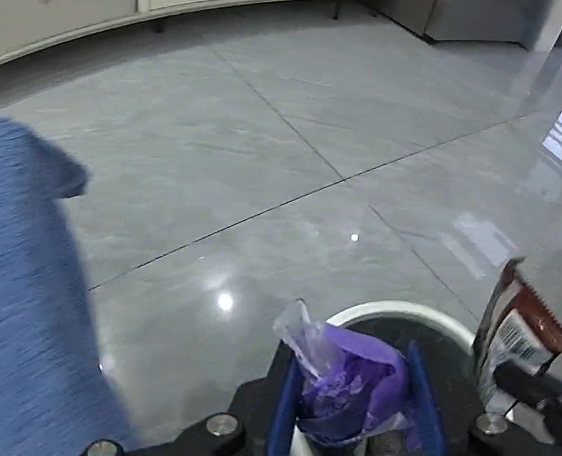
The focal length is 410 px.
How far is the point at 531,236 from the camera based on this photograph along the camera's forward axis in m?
0.906

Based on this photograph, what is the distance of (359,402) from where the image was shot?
0.309 ft

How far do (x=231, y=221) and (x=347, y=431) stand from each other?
0.743 metres

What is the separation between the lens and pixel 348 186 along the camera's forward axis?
937mm

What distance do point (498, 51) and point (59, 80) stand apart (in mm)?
2051

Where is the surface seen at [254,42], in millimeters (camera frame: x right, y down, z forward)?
(-119, -673, 1374)

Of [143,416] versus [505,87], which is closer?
[143,416]

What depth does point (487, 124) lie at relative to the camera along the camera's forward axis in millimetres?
1240

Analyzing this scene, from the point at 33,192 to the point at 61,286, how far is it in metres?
0.074

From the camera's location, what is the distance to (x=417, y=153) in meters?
1.057

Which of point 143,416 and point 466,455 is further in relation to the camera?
point 143,416

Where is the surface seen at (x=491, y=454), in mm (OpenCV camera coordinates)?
(38, 43, 60)

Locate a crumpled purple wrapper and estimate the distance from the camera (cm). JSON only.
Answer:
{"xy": [345, 383], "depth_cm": 9.8}

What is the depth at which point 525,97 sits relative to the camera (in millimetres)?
1481

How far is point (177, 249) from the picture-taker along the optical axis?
30.24 inches

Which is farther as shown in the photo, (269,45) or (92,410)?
(269,45)

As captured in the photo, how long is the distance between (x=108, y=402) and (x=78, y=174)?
27.1 cm

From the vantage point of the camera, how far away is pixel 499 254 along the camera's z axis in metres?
0.850
